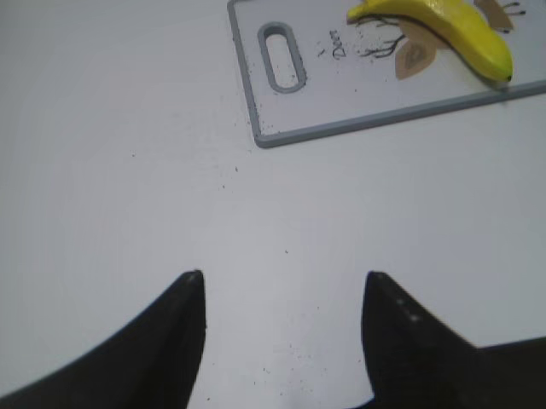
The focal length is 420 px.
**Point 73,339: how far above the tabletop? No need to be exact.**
Point 73,339 is 0 mm above the tabletop.

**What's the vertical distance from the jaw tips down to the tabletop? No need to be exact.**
To bring its tips level with the tabletop, the hand must descend 217 mm.

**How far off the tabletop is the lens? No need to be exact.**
The camera is 337 mm above the tabletop.

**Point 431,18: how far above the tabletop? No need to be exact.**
Point 431,18 is 24 mm above the tabletop.

